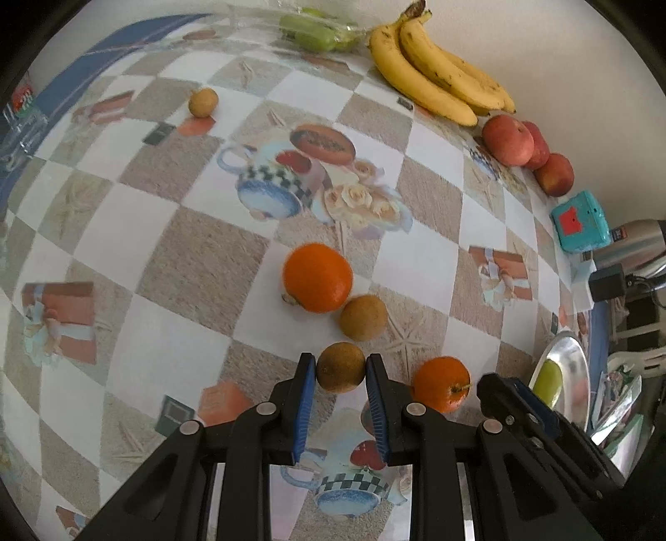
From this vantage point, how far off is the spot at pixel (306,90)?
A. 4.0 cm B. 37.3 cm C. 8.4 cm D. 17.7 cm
D. 17.7 cm
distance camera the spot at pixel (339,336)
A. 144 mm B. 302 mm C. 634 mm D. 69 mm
A. 144 mm
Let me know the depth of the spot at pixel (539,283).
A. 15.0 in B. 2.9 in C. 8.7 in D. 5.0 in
C. 8.7 in
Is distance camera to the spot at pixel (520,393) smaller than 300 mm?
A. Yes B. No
A. Yes
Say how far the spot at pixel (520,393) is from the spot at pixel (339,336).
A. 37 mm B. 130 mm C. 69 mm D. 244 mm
B. 130 mm
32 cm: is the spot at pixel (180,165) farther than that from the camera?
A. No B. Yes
A. No
